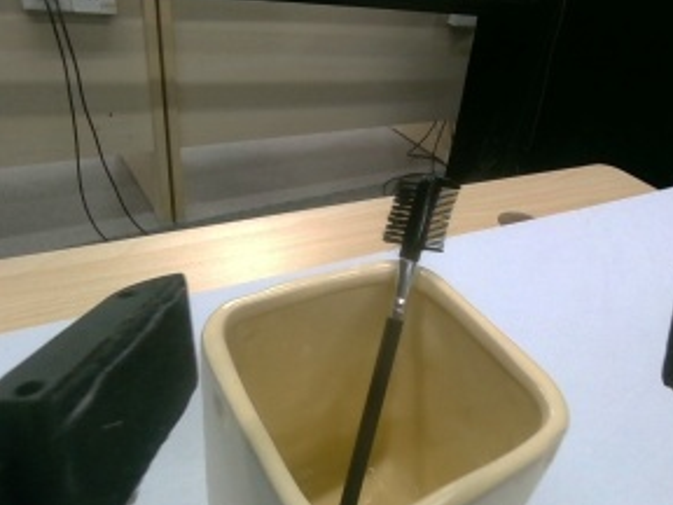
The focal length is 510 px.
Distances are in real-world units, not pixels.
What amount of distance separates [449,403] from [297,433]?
0.06 m

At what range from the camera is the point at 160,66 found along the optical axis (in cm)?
126.7

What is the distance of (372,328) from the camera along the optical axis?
182 millimetres

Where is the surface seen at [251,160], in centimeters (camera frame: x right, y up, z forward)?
(-28.3, 31.1, 174.4)

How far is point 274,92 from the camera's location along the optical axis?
4.843 feet

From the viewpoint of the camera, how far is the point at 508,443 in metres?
0.15

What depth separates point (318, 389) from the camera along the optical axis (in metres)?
0.18

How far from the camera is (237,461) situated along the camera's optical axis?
0.417 feet

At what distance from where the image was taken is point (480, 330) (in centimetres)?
15.4

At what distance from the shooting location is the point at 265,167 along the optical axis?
1747 millimetres

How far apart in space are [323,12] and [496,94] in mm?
529

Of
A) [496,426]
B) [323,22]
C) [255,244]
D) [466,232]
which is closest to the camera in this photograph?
[496,426]

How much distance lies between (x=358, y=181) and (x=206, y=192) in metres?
0.56

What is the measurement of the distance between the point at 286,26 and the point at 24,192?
851 millimetres

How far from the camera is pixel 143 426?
0.250ft

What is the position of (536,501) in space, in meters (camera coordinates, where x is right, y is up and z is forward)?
(0.091, -0.114, 0.222)

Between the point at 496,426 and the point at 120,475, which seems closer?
the point at 120,475

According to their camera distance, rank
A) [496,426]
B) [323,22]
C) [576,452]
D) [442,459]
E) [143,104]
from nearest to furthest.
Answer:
[496,426]
[442,459]
[576,452]
[143,104]
[323,22]

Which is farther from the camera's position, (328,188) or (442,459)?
(328,188)

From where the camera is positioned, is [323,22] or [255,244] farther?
[323,22]

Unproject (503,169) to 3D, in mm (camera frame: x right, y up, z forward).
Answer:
(510, 253, 1509)

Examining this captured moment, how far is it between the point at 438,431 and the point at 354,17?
4.885 feet

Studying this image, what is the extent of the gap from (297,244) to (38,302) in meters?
0.17
